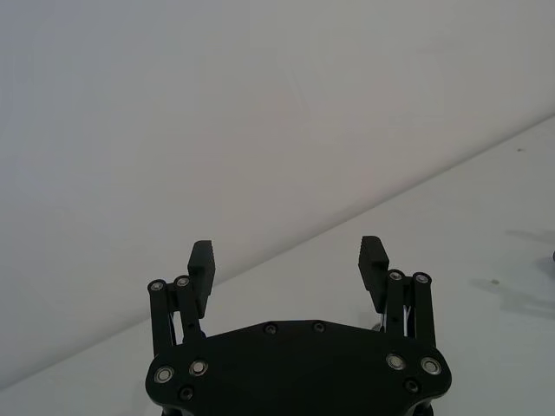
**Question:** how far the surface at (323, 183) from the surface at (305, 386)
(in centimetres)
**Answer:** approx. 36.4 centimetres

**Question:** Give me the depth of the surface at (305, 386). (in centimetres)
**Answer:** approx. 8.6 centimetres

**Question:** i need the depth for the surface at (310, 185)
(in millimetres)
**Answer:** approx. 428 millimetres

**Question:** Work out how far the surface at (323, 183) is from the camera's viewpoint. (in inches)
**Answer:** approx. 17.2 inches

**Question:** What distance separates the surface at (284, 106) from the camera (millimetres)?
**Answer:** approx. 369 millimetres

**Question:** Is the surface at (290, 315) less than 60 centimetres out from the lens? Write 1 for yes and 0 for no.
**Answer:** 1

